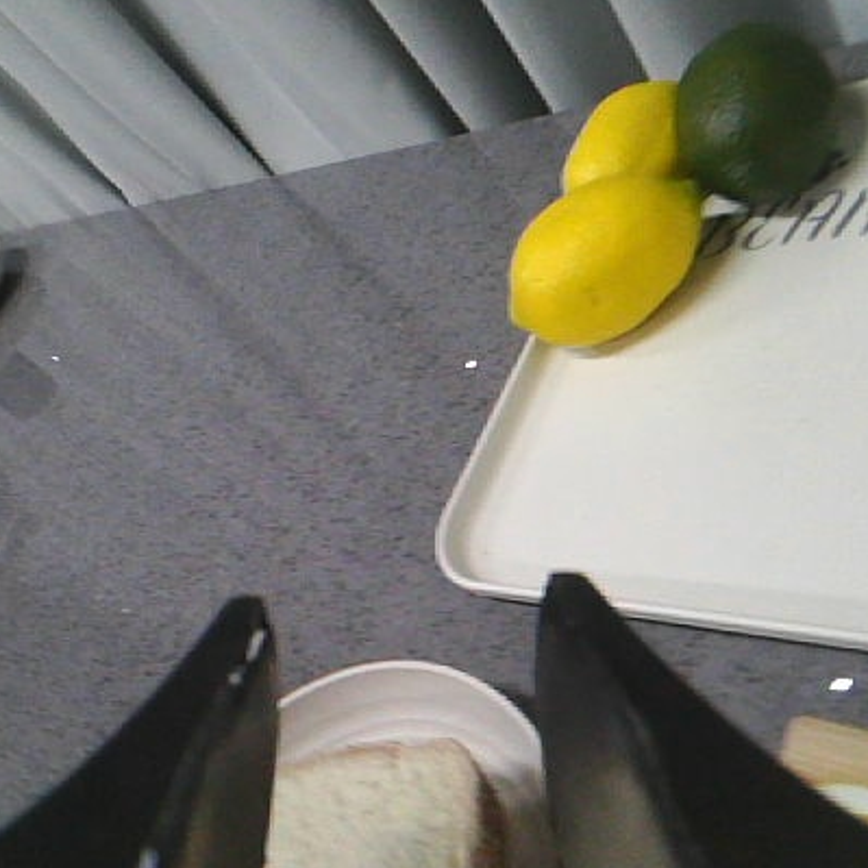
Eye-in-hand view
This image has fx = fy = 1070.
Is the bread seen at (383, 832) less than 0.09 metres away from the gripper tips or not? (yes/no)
No.
